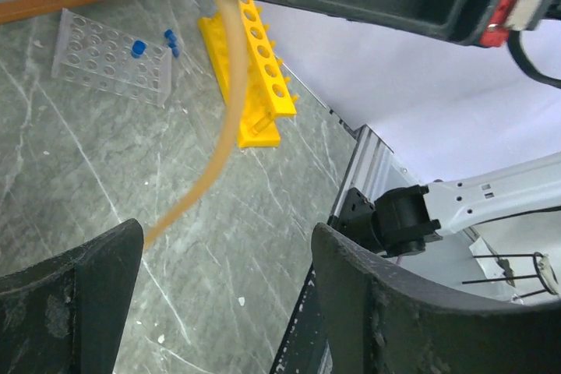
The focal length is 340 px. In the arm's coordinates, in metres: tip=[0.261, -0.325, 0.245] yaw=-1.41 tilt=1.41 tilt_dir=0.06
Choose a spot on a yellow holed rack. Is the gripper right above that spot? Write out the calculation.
Yellow holed rack: at (269, 101)
Spot straight below the gripper: (107, 304)
Offset right in the image ≈ 0.137 m
Offset up in the image ≈ 0.257 m
Image right, in the arm's axes = (cos(yaw), sin(yaw)) = (cos(-1.41), sin(-1.41)) = (0.160, -0.987)
Image up, in the arm's axes = (-sin(yaw), cos(yaw)) = (0.987, 0.160)
Move = offset right × image right + offset up × image up = 0.137 × (0.160, -0.987) + 0.257 × (0.987, 0.160) = (0.276, -0.094) m
Target = tip + move = (0.261, -0.325) + (0.276, -0.094) = (0.537, -0.419) m
Length of the move = √(0.276² + (-0.094)²) = 0.292 m
Lined up (within 0.02 m)? 0.292 ≥ 0.02, so no
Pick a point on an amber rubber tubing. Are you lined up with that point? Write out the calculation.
Amber rubber tubing: at (193, 194)
Spot straight below the gripper: (107, 304)
Offset right in the image ≈ 0.074 m
Offset up in the image ≈ 0.135 m
Image right, in the arm's axes = (cos(yaw), sin(yaw)) = (cos(-1.41), sin(-1.41)) = (0.160, -0.987)
Image up, in the arm's axes = (-sin(yaw), cos(yaw)) = (0.987, 0.160)
Move = offset right × image right + offset up × image up = 0.074 × (0.160, -0.987) + 0.135 × (0.987, 0.160) = (0.145, -0.051) m
Target = tip + move = (0.261, -0.325) + (0.145, -0.051) = (0.406, -0.376) m
Length of the move = √(0.145² + (-0.051)²) = 0.154 m
Lined up (within 0.02 m)? 0.154 ≥ 0.02, so no
